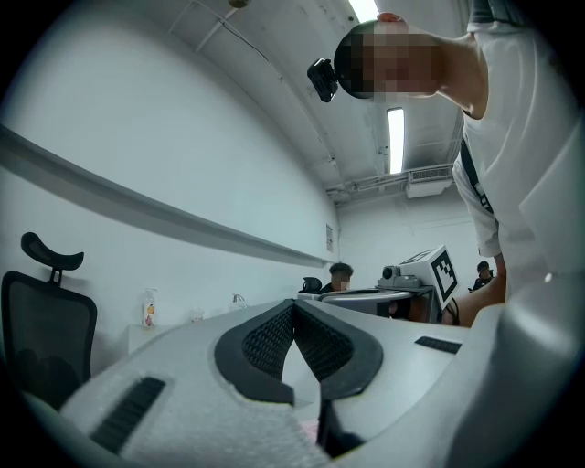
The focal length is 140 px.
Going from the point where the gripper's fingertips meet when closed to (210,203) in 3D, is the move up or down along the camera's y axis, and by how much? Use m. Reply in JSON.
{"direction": "up", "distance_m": 0.251}

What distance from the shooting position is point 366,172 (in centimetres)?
261.4

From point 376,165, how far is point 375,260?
199.2 cm

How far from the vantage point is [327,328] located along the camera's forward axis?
0.069 meters

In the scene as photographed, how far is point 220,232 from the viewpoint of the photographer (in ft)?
3.520

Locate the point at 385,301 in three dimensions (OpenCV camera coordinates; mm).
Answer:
(97, 73, 119)

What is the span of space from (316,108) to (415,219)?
2981 millimetres

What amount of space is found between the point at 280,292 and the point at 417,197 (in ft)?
11.714

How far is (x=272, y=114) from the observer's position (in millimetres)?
1547

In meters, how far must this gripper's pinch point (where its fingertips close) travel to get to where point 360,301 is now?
0.067

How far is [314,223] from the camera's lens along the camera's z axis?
7.519 feet

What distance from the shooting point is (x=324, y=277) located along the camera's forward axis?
9.050 ft

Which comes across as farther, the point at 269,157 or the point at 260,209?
the point at 269,157

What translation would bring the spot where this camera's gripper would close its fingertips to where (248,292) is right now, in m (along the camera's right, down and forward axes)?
(-0.421, 0.525, 1.098)

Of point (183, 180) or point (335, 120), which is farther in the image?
point (335, 120)

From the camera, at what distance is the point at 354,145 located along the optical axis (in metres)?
2.072

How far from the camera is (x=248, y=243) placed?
51.45 inches

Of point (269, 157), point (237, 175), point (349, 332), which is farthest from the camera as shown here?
point (269, 157)

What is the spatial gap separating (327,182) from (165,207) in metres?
2.816

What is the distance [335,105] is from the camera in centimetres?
148.2

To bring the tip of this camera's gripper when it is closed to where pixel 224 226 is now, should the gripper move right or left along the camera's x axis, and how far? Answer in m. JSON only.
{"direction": "left", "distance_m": 0.498}

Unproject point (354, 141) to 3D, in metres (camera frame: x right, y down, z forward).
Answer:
(1.058, -1.545, 1.990)

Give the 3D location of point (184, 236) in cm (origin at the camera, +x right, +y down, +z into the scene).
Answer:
(-75.2, 3.2, 82.2)

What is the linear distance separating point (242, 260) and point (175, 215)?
68.1 centimetres

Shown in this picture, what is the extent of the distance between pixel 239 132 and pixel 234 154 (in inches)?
11.50

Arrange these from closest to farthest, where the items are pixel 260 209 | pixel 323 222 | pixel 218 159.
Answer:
pixel 218 159
pixel 260 209
pixel 323 222

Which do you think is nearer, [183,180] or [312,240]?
[183,180]
